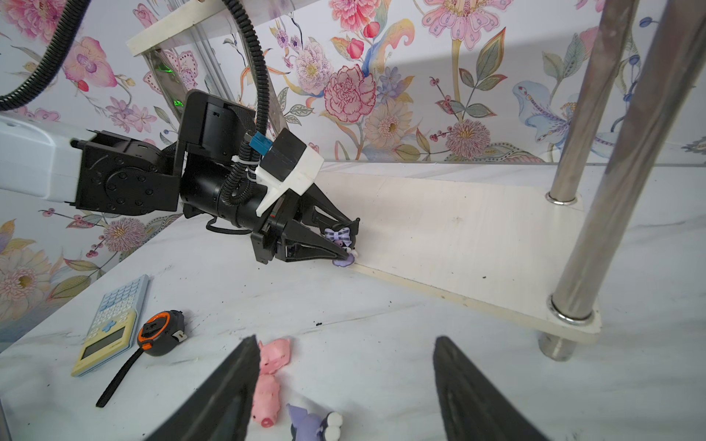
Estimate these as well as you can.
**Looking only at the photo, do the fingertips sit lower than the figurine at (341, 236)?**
Yes.

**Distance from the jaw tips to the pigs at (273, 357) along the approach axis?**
Close to 12.9cm.

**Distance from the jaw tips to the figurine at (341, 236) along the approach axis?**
Close to 17.9cm.

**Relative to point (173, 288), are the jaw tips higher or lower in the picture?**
The jaw tips are lower in the picture.

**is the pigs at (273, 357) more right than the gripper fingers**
no

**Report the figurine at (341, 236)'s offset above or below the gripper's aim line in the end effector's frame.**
You'd move 6.8cm down.

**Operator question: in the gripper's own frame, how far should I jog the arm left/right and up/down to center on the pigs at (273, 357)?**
Shift 8.2cm left and 19.6cm down.

